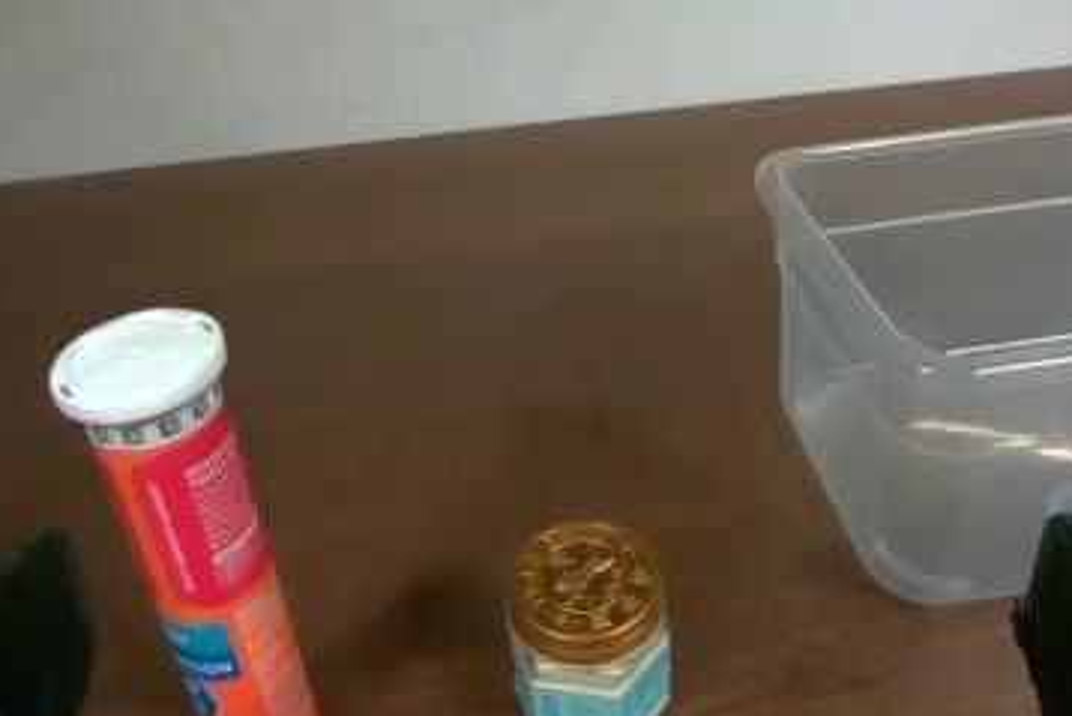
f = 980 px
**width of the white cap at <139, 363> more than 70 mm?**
no

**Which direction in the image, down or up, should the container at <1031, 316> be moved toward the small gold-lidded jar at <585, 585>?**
down

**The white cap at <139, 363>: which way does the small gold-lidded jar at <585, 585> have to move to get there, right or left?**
left

